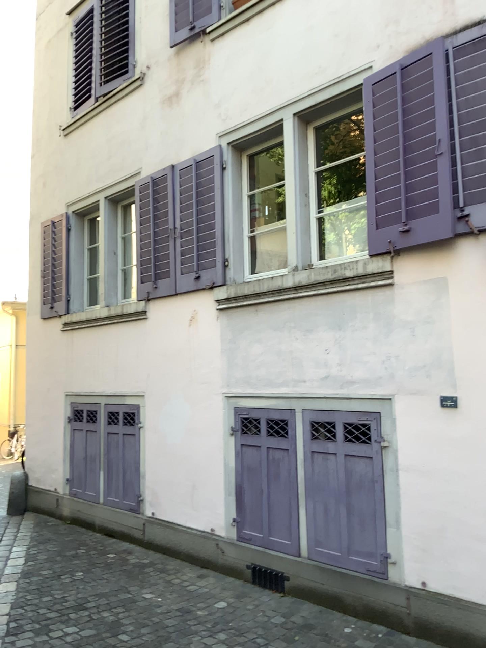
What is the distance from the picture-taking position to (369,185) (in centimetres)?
394

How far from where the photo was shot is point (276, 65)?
4.72 metres

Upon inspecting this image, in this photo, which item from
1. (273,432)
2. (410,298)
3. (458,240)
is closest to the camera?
(458,240)

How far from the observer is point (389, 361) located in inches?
151

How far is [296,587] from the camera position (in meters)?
4.23

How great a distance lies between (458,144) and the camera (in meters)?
3.50

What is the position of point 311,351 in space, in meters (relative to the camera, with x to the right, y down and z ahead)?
(0.54, 0.24, 4.29)

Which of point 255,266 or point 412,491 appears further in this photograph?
point 255,266

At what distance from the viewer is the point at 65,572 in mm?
4707

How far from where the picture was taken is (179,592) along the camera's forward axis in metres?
4.29

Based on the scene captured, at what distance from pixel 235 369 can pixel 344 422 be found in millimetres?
1185

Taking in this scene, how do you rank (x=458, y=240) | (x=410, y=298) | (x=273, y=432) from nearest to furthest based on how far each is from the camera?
(x=458, y=240), (x=410, y=298), (x=273, y=432)

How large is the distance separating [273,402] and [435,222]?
1.94m

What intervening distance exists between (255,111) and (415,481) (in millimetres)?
3381

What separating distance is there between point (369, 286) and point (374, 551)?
1.91 meters

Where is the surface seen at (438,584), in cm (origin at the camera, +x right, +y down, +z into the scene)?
(125, 169, 347)

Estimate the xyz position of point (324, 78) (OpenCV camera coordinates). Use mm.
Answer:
(638, -1945, 4293)

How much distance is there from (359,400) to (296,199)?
5.66ft

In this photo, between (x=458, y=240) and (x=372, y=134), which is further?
(x=372, y=134)

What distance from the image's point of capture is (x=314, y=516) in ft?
13.8

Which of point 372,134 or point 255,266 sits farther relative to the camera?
point 255,266

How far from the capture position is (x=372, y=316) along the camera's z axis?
13.0 ft

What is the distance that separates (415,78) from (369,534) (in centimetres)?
320
